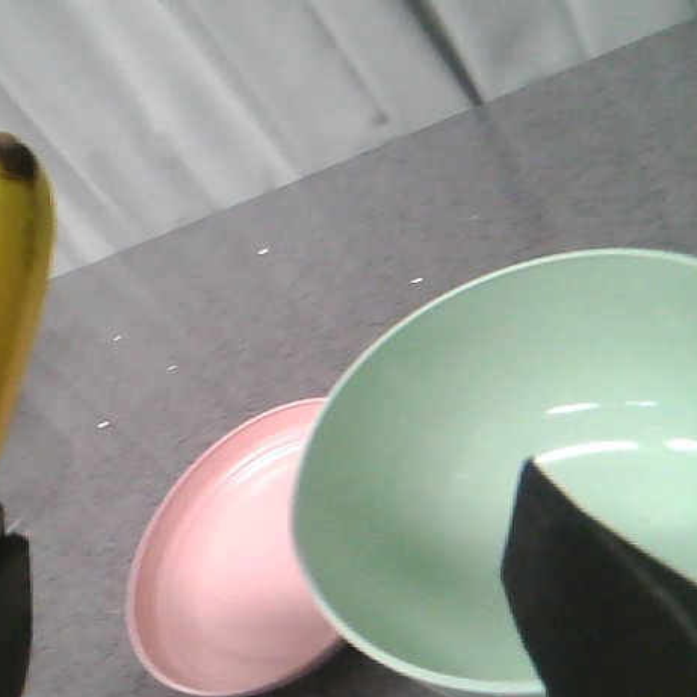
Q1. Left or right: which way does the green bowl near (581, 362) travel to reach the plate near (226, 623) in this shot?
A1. left

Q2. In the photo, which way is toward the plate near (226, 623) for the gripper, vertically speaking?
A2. down

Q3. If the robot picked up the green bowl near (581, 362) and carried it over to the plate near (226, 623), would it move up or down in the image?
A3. down

